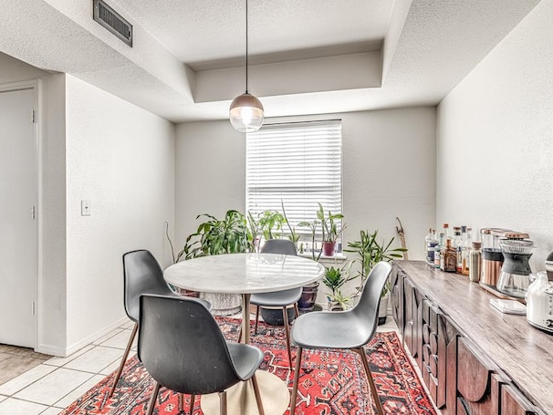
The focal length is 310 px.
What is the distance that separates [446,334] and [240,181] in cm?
284

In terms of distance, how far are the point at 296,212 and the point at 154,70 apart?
2118 millimetres

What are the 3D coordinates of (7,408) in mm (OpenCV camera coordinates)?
(-1629, 1216, 1837)

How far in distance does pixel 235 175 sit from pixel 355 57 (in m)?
1.89

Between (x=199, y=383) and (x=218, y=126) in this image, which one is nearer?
(x=199, y=383)

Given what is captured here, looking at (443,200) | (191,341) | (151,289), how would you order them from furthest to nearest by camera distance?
(443,200) > (151,289) > (191,341)

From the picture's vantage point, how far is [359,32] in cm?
248

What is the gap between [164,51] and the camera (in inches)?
104

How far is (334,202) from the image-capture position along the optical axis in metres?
3.64

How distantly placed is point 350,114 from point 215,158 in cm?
173

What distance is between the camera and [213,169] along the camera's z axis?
393 cm

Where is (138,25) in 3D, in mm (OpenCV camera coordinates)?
(-1045, -1372, 2292)

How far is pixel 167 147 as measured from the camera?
12.7 feet

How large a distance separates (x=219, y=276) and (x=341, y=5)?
6.59 ft

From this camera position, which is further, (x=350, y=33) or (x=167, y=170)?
(x=167, y=170)

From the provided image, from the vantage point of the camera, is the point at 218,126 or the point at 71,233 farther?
the point at 218,126

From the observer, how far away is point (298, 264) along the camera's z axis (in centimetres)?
217

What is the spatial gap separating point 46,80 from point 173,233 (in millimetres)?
2168

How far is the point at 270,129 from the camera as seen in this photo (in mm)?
3807

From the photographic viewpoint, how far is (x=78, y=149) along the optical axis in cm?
256

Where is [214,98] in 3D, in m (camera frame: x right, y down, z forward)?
(-0.63, -1.11, 3.12)

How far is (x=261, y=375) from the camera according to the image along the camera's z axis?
6.91ft

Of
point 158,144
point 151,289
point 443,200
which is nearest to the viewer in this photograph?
point 151,289
